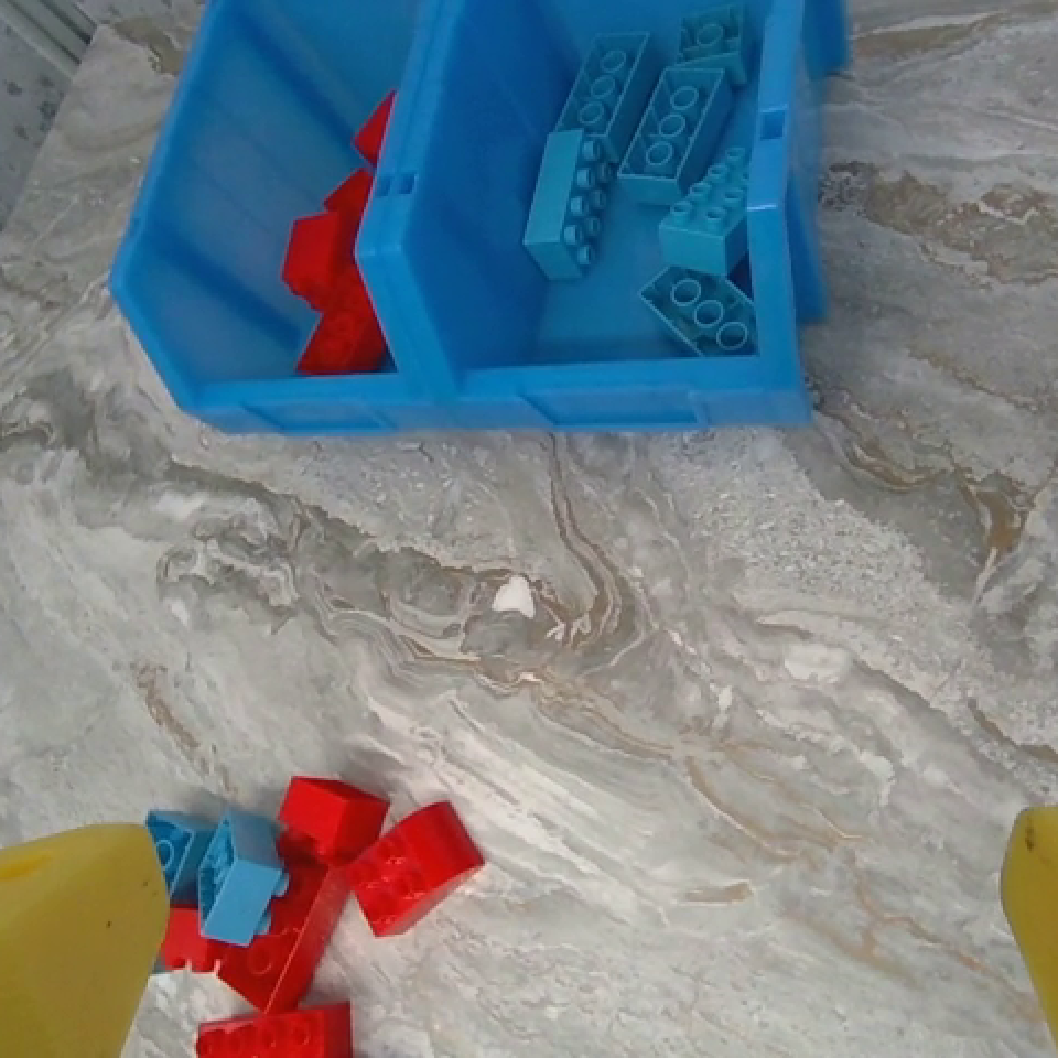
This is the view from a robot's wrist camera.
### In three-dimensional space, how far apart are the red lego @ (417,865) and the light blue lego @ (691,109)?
around 35.6cm

